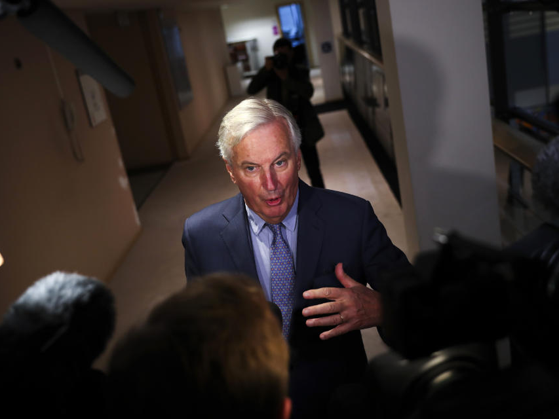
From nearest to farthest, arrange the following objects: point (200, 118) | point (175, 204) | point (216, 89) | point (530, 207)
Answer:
1. point (530, 207)
2. point (175, 204)
3. point (200, 118)
4. point (216, 89)

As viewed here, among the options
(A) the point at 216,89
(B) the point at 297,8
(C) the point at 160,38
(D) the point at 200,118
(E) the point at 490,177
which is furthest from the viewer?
(B) the point at 297,8

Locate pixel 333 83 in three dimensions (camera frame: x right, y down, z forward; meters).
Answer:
(1.23, -2.85, 11.77)

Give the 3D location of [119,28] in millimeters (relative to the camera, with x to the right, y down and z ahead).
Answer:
(-2343, -2656, 7717)

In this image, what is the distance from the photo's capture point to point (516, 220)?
3.13m

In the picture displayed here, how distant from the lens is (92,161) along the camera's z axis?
14.8ft

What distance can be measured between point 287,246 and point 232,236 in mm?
172

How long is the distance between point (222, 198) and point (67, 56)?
521 cm

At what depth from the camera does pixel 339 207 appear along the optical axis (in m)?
1.63

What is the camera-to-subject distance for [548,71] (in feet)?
14.8

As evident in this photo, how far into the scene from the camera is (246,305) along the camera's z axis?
25.5 inches

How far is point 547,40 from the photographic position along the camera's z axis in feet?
16.4

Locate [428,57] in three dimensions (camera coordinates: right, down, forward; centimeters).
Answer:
(57, -59, 200)

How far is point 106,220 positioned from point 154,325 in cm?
423

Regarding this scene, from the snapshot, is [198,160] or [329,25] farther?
[329,25]

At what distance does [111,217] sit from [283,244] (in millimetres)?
3487

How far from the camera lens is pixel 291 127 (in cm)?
161

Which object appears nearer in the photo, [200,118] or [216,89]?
[200,118]

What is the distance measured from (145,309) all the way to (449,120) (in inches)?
101

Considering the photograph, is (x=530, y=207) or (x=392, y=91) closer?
(x=392, y=91)

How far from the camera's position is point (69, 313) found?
0.63 metres

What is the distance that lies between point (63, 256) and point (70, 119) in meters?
1.09

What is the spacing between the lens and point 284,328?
1.54m
